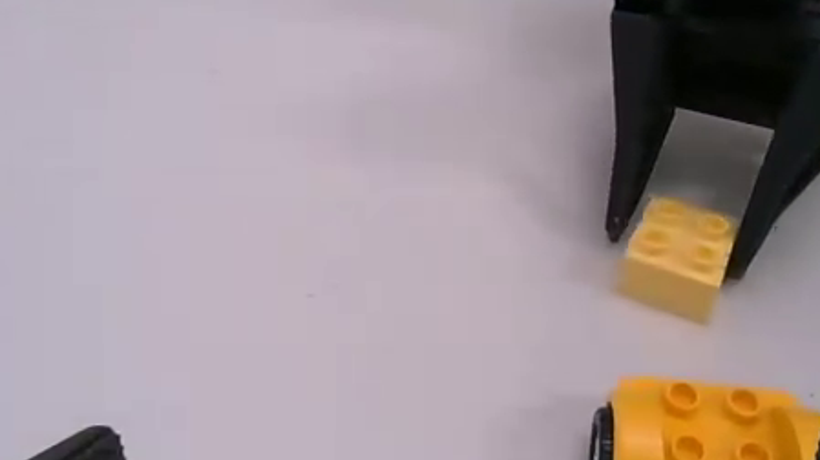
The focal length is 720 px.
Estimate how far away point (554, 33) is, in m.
0.386
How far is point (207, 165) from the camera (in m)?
0.297
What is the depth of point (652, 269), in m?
0.234
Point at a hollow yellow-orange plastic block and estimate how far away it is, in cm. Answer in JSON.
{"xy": [682, 243], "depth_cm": 23.7}
